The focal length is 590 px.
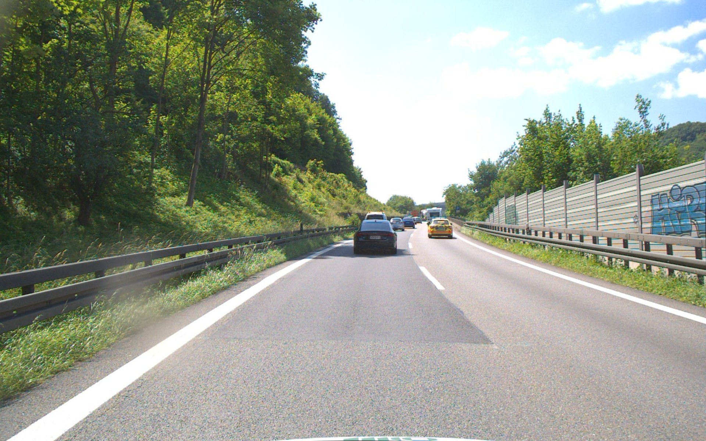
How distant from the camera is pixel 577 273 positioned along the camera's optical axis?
1819 cm

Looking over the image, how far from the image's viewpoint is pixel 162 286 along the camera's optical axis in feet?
34.9

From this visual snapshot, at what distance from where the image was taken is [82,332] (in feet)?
22.1

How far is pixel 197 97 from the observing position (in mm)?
41861

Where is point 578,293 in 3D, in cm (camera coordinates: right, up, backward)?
(489, -162, -1317)

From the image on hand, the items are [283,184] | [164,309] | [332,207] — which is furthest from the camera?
[332,207]

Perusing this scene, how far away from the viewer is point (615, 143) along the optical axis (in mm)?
29847

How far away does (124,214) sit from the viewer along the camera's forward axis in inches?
1087

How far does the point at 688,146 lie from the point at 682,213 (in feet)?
36.9

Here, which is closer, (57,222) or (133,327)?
(133,327)

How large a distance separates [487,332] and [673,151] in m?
22.8

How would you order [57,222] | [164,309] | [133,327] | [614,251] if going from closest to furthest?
[133,327] → [164,309] → [614,251] → [57,222]

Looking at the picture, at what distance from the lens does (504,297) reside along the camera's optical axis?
1204cm

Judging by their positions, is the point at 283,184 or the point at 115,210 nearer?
the point at 115,210

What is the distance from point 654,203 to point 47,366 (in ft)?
57.7

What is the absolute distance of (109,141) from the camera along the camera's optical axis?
69.0 feet

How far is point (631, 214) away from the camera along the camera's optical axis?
1999cm

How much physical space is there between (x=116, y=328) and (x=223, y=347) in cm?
154

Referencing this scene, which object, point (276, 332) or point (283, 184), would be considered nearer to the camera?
point (276, 332)

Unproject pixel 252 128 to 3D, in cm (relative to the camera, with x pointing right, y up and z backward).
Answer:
(-770, 607, -4282)

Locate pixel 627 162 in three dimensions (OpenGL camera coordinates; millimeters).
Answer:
(11982, 2332, -26465)

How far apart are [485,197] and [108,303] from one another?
7054 cm

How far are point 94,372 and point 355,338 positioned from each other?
311cm
